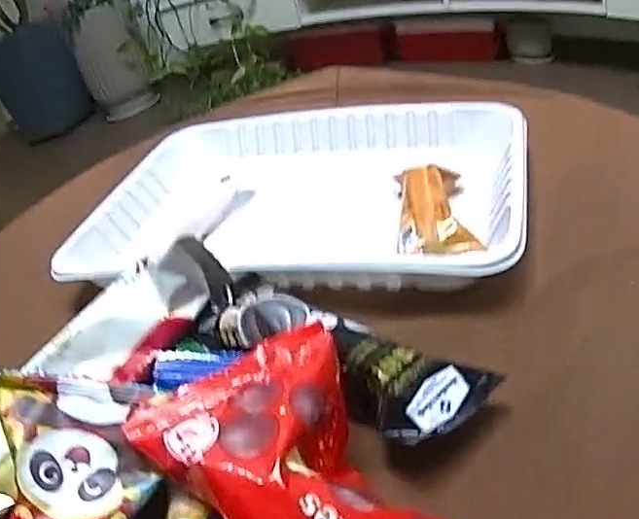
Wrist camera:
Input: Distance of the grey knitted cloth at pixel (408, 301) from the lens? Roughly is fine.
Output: I can't spot any grey knitted cloth.
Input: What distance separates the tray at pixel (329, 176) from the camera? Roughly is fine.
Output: That's 43 centimeters.
